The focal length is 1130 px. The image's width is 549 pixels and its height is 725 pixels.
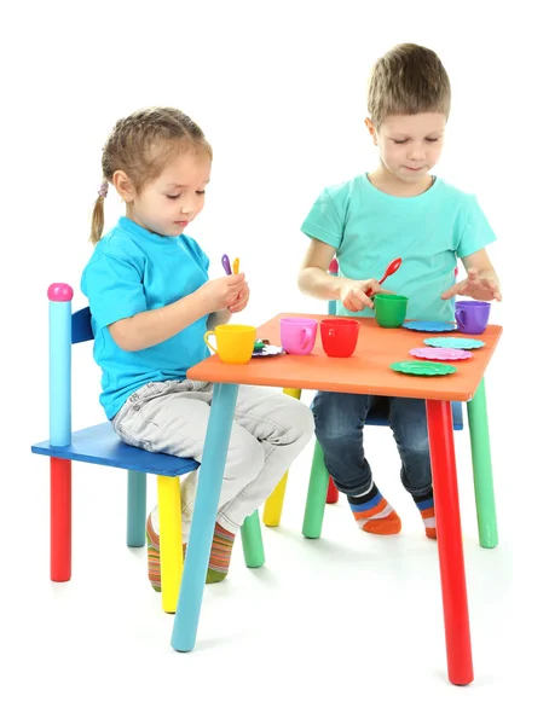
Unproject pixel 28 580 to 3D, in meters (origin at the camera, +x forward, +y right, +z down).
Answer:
(2.69, -0.59, 0.52)

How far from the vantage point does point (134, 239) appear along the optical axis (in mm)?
2555

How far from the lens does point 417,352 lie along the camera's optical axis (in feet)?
7.61

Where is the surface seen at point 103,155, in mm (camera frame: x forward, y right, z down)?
(2582, -392, -475)

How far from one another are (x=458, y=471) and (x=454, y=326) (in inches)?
40.5

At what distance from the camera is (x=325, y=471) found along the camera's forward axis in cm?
298

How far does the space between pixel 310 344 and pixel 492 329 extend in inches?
22.2

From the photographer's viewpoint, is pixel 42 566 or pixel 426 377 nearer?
pixel 426 377

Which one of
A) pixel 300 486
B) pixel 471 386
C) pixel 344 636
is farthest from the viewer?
pixel 300 486

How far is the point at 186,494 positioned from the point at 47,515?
2.48 feet

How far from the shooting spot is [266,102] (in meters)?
4.30

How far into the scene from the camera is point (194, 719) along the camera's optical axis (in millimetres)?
2086

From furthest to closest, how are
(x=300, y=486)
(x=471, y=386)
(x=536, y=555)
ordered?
(x=300, y=486), (x=536, y=555), (x=471, y=386)

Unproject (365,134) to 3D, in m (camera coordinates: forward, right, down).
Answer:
(4.34, 0.35, -0.88)

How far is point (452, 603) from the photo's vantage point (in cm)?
215

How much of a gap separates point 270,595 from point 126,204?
963 millimetres

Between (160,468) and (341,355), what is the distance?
1.47 feet

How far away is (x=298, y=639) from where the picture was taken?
2398 mm

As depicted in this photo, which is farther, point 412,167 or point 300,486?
point 300,486

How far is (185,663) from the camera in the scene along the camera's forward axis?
228 cm

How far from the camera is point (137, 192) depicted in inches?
100

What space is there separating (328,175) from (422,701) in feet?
8.44

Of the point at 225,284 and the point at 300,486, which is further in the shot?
the point at 300,486
